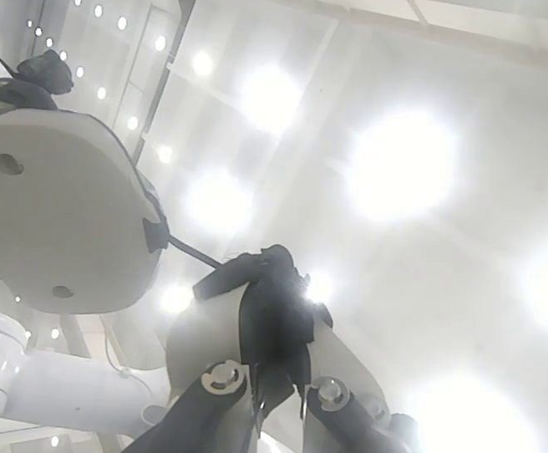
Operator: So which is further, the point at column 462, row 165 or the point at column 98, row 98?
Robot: the point at column 98, row 98
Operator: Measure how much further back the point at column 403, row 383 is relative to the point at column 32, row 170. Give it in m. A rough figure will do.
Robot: 4.7m
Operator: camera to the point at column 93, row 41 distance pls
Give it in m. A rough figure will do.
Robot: 7.4m
